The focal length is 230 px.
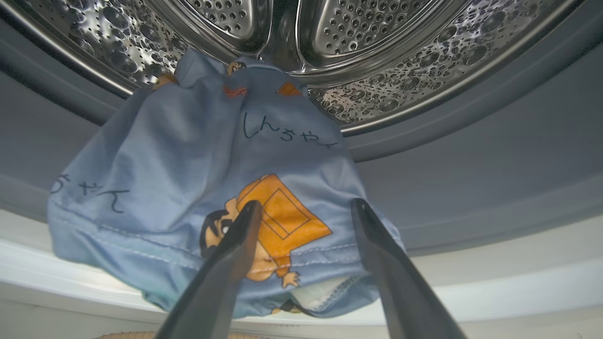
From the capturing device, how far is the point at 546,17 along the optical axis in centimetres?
14.3

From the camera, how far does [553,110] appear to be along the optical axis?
0.128 metres

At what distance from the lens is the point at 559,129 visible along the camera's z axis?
0.399 ft

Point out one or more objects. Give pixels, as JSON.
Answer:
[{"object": "perforated steel drum", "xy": [377, 28]}, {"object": "grey rubber gasket", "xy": [470, 188]}]
